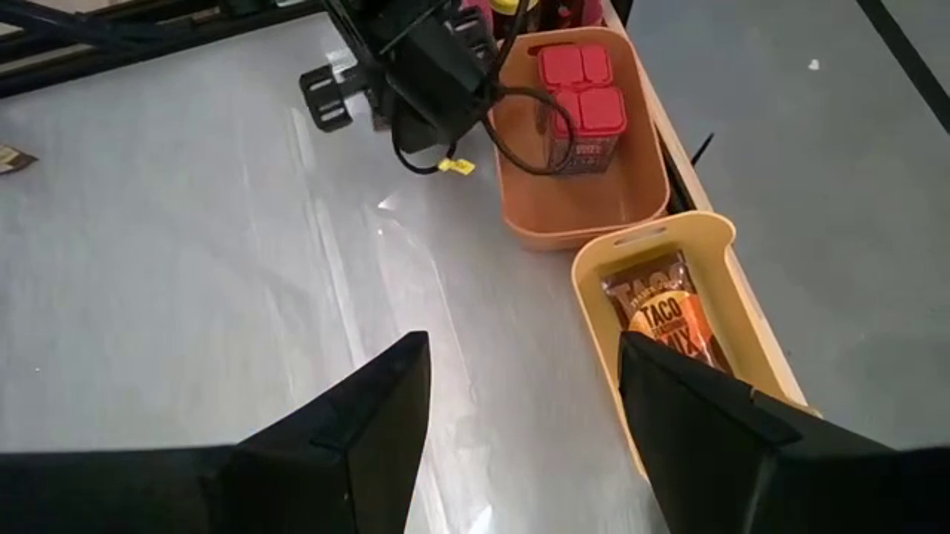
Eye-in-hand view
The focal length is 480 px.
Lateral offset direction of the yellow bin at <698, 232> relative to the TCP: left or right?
right
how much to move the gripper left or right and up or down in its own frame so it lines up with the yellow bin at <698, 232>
right 17.6 cm, down 6.2 cm
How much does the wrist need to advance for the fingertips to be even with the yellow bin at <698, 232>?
about 30.6 cm
